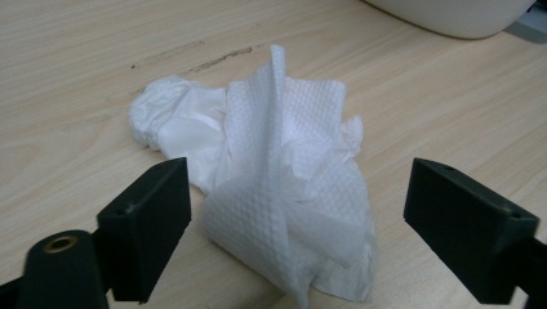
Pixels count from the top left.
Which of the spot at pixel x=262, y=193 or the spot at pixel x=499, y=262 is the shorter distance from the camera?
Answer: The spot at pixel x=499, y=262
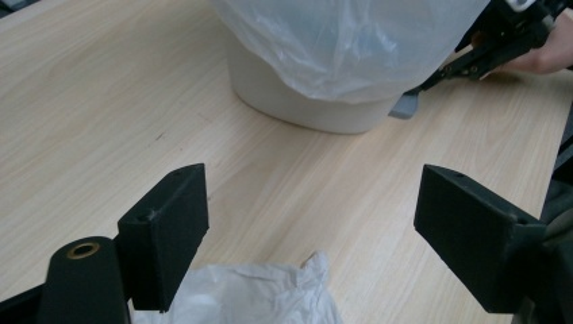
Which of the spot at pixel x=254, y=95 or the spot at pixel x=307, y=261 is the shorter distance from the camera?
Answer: The spot at pixel x=307, y=261
